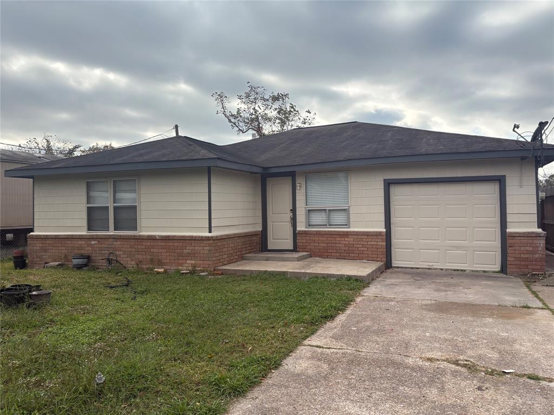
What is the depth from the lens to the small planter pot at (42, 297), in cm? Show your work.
Edges: (29, 298), (51, 295)
Physical span parallel to the image plane: about 32.4 cm
Span in the image = sqrt((51 - 29)^2 + (298 - 295)^2) = 22 px
Focal length: about 380 px
Distance from the camera = focal length * physical span / span in the image = 380 * 32.4 / 22 = 559.6 cm
